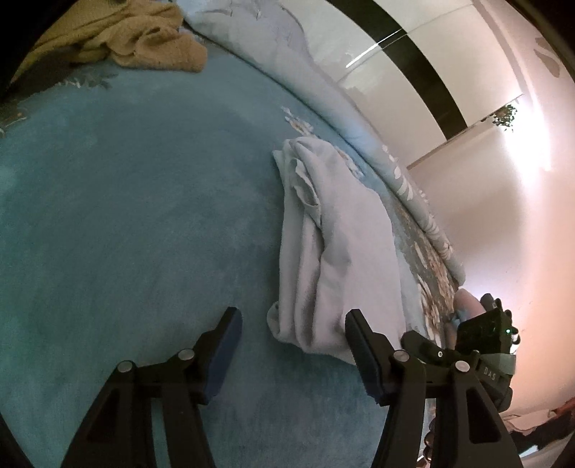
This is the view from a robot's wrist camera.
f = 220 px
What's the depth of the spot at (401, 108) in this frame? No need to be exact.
140 cm
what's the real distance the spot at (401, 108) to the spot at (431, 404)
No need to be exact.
199 cm
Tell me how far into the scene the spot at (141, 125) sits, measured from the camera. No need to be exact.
12 cm
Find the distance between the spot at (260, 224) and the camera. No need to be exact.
16 cm
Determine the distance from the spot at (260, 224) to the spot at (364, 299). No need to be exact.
9 cm
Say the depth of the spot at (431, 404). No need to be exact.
22 cm
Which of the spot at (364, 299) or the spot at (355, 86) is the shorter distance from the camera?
The spot at (364, 299)
